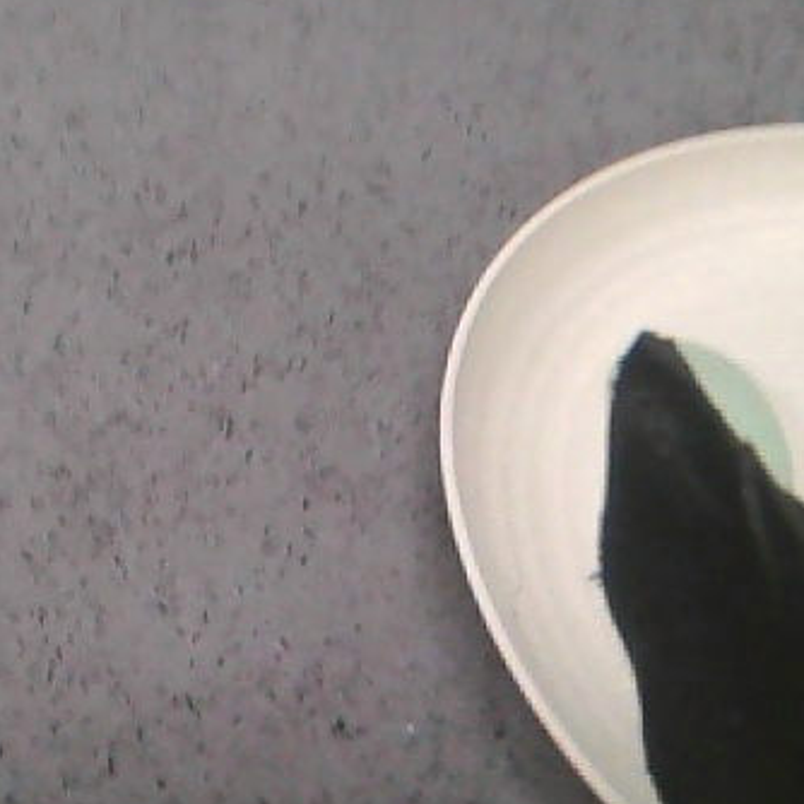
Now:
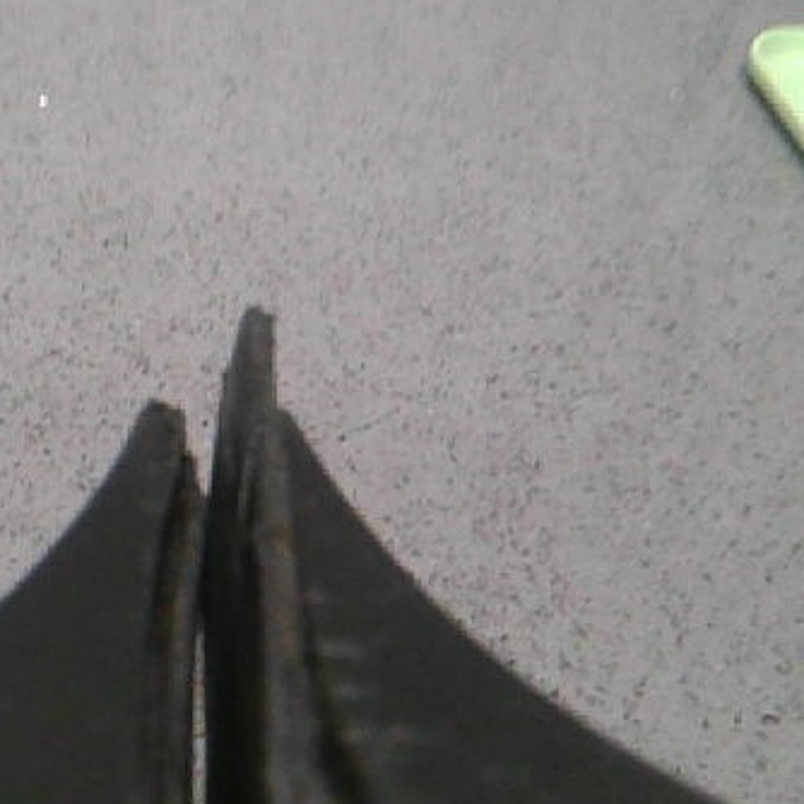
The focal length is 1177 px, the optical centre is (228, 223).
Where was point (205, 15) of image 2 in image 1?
out of view
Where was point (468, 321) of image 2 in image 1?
hidden
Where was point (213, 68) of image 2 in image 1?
[281, 0]
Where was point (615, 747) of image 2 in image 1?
on the gripper
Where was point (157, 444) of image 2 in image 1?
on the gripper
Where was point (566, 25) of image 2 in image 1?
out of view
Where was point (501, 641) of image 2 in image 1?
out of view
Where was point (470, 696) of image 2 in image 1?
on the gripper
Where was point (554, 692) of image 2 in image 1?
out of view
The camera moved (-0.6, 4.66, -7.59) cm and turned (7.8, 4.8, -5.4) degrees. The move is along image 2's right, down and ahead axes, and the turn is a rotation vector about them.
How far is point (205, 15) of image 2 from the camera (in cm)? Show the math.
Same point in image 1: out of view, so can't triangulate
Depth by eye ≈ 56.7 cm
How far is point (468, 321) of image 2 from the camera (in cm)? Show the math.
Same point in image 1: hidden, so can't triangulate
Depth by eye ≈ 39.7 cm
